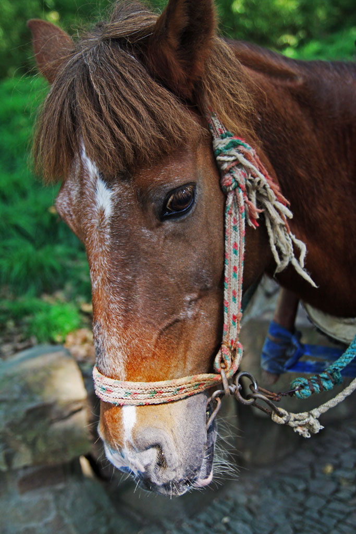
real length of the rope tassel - 240 mm
